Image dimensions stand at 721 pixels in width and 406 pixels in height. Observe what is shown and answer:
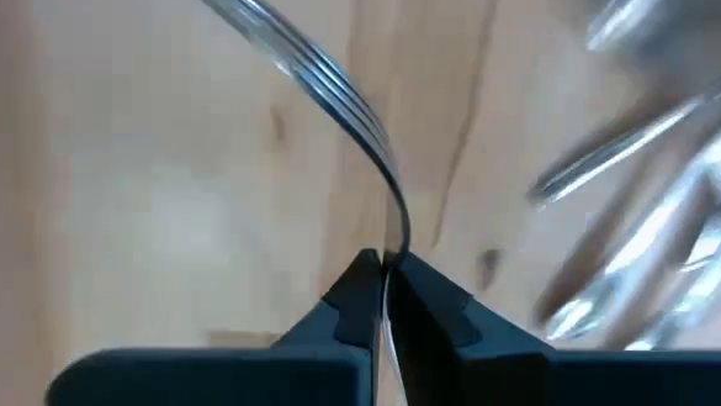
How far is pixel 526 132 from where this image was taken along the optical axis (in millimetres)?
148

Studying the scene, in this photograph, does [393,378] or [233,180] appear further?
[393,378]

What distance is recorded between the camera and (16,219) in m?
0.134

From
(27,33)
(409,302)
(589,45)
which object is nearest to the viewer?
(409,302)

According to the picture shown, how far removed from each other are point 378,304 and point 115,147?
0.359 feet

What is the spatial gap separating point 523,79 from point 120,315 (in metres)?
0.175

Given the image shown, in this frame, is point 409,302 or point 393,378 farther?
point 393,378

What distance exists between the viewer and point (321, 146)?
0.140 metres

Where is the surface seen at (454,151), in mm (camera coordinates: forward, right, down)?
(147, 34, -19)

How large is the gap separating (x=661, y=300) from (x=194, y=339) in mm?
209

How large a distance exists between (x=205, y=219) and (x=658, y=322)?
0.688ft

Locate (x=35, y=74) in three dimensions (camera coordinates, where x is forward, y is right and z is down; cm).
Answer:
(11.9, -10.1, -4.0)

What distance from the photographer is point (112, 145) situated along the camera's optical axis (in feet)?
0.427

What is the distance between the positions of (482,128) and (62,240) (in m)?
0.157

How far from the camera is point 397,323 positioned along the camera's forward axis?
0.091 metres

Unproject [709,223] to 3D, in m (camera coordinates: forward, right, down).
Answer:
(0.175, 0.150, 0.009)

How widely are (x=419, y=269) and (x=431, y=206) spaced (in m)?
0.068

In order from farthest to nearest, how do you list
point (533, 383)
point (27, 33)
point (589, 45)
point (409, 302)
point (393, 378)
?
point (393, 378), point (589, 45), point (27, 33), point (409, 302), point (533, 383)

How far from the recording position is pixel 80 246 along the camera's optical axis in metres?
0.141

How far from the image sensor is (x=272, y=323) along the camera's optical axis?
16.4 cm

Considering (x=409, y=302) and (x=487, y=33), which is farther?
(x=487, y=33)

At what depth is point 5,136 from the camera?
0.124 meters

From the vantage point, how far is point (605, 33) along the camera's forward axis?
0.139 metres
